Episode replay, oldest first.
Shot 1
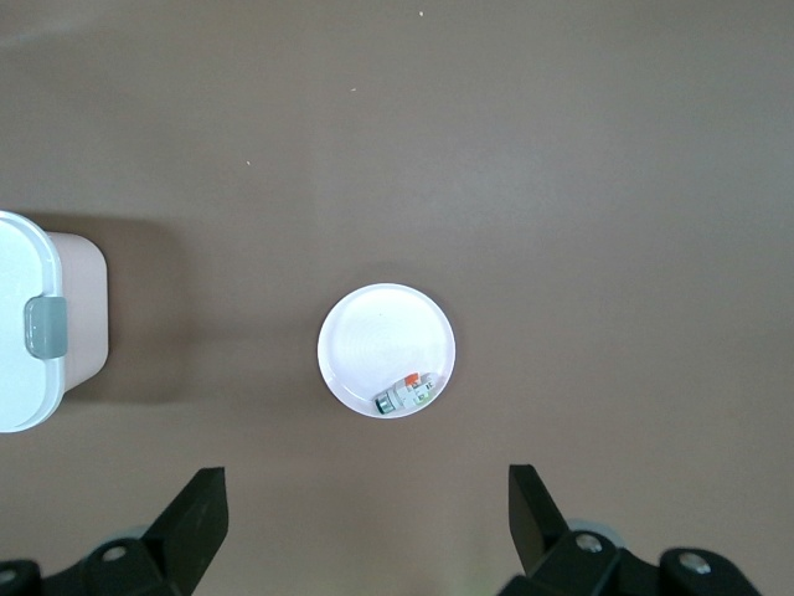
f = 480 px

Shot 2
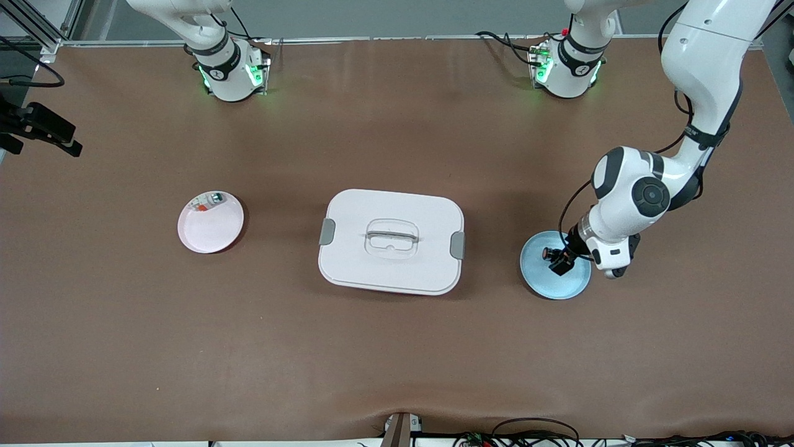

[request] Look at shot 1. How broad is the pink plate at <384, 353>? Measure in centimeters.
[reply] Side to side, the width of the pink plate at <384, 353> is about 18.6 cm.
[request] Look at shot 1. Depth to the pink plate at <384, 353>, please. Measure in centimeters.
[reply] Seen from the camera, the pink plate at <384, 353> lies at a depth of 66.1 cm.
